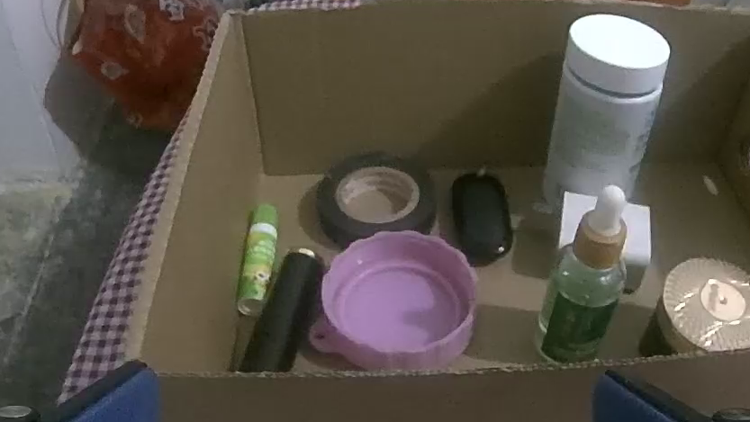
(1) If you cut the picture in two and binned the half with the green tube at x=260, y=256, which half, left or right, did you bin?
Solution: left
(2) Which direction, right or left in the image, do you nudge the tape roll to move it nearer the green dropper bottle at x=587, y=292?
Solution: right
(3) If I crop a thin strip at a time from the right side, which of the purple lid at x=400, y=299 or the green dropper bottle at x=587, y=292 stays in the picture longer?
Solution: the purple lid
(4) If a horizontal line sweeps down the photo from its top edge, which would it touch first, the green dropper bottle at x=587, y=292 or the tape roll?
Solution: the tape roll
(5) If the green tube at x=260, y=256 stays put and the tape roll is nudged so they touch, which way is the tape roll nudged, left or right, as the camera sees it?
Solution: left
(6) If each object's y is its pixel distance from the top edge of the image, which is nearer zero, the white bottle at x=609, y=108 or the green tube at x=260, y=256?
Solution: the white bottle
